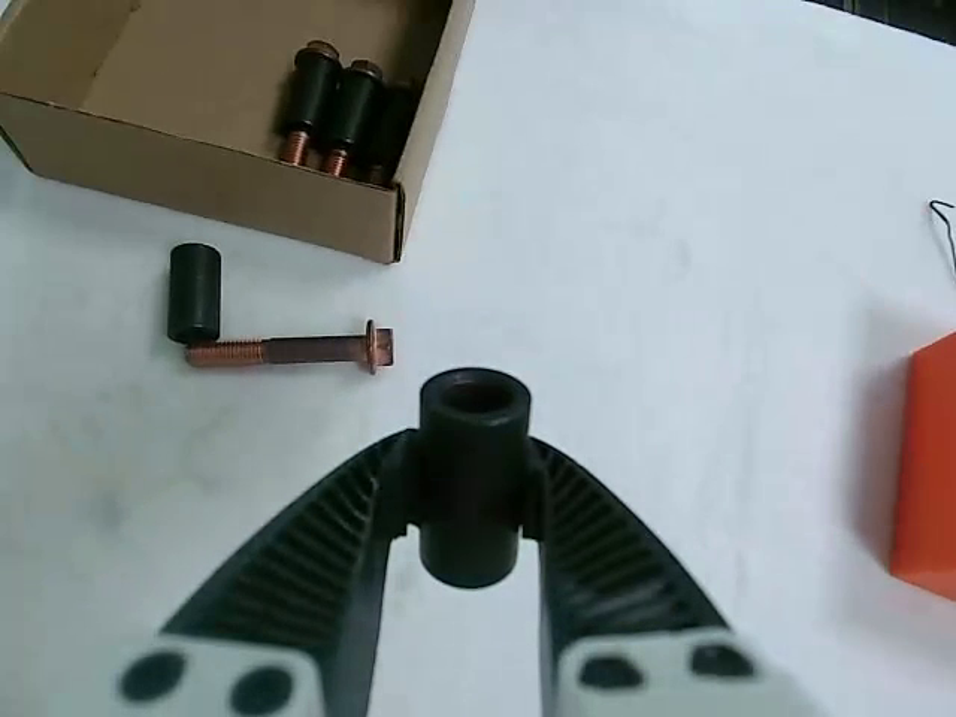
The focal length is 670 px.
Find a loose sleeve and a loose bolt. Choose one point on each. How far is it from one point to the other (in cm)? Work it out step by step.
Loose sleeve: at (196, 293), depth ≈ 24.0 cm
Loose bolt: at (292, 351), depth ≈ 24.3 cm
Offset in the image plane ≈ 3.9 cm
Depth offset = 24.3 − 24.0 = 0.3 cm
Total distance = √(offset in the image plane² + depth offset²) = √(3.9² + 0.3²) = 3.9 cm
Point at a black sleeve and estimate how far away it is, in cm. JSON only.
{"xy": [474, 450], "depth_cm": 12.3}
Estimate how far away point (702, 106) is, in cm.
32.8
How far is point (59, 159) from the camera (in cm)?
25.1
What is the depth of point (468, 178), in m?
0.29
